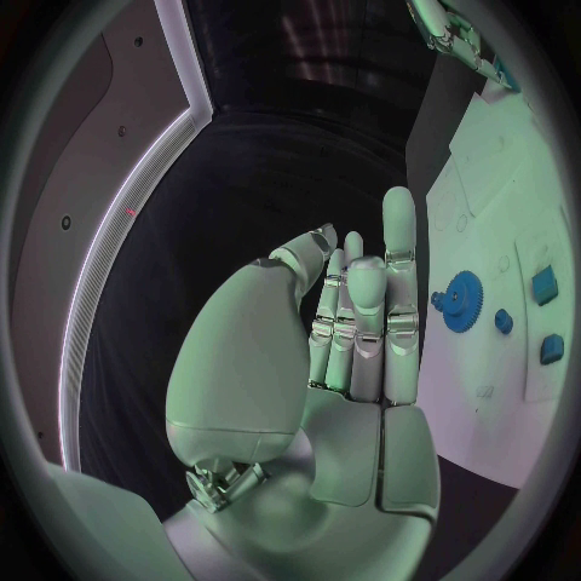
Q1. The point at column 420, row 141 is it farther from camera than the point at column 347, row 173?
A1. No.

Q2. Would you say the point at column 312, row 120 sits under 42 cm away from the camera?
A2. No.

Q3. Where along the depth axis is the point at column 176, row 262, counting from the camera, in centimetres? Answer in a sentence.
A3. The distance from the camera to the point at column 176, row 262 comes out to 71.3 cm.

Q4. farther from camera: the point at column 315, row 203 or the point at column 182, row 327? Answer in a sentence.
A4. For the point at column 315, row 203 versus the point at column 182, row 327, the deeper object is the point at column 315, row 203.

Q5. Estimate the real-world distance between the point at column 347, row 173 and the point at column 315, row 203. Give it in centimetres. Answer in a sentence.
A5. As the crow flies, the point at column 347, row 173 to the point at column 315, row 203 is 26.1 cm.

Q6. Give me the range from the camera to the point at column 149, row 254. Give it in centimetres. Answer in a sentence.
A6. Along the camera's viewing axis, the point at column 149, row 254 is 74.6 cm out.

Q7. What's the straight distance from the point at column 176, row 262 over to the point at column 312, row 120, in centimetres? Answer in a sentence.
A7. The Euclidean distance from the point at column 176, row 262 to the point at column 312, row 120 measures 115.5 cm.

